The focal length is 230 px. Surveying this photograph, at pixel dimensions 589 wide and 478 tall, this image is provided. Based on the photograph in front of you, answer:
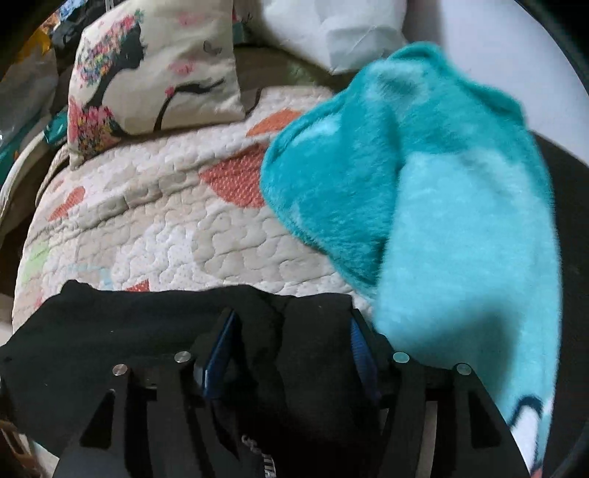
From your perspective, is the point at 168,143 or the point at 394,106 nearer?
the point at 394,106

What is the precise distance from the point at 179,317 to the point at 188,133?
0.260 m

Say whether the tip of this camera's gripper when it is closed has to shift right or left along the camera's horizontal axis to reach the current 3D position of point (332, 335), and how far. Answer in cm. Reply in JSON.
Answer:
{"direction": "right", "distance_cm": 2.2}

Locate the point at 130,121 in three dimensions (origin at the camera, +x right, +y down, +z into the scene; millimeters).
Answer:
(-238, -195, 227)

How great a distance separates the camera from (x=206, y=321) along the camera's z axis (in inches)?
5.24

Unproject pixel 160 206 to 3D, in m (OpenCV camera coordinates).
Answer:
(-0.141, -0.051, 0.211)

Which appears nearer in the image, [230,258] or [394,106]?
[394,106]

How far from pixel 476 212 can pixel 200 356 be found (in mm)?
135

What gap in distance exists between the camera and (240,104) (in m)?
0.261

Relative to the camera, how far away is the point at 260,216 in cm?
20.0

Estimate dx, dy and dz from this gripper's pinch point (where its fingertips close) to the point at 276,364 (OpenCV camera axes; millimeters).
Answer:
(-9, 24, -17)

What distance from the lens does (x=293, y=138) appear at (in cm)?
18.7

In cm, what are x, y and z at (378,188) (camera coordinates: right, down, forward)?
(4.9, -3.7, 11.8)

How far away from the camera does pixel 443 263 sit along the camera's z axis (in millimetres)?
84

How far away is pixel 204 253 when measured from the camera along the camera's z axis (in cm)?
18.8

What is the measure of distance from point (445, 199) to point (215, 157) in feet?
0.709

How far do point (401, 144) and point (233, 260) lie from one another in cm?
15.2

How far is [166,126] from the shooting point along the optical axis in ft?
0.834

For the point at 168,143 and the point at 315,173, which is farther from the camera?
the point at 168,143

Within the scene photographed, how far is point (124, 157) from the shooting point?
255mm

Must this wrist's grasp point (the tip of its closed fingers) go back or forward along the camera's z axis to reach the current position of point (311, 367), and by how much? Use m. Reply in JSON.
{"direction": "back", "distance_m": 0.021}

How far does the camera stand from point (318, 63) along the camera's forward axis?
25.8 cm

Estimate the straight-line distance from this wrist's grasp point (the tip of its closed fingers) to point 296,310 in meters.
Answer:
0.016

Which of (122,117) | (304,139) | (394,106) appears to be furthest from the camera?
(122,117)

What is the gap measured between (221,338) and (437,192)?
0.408 ft

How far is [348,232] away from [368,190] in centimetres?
2.8

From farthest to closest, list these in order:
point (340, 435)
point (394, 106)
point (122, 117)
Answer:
point (122, 117)
point (394, 106)
point (340, 435)
